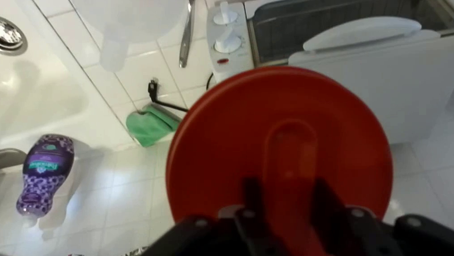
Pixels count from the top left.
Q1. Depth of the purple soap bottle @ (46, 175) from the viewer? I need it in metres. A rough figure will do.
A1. Approximately 0.74 metres.

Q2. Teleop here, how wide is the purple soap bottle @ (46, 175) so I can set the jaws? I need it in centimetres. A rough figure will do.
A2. Approximately 10 centimetres.

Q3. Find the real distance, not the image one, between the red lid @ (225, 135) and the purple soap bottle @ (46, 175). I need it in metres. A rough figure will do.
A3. Approximately 0.71 metres.

